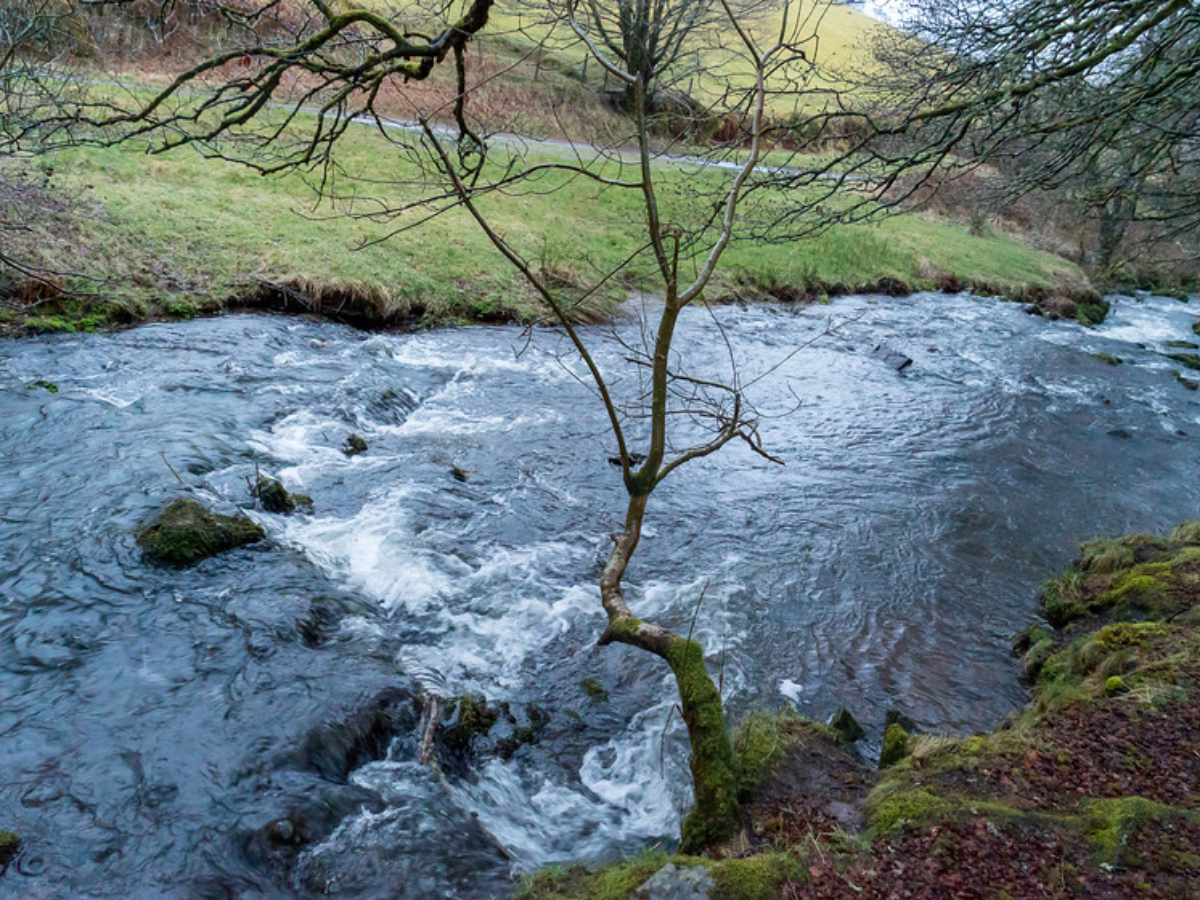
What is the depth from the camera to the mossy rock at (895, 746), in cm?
459.4
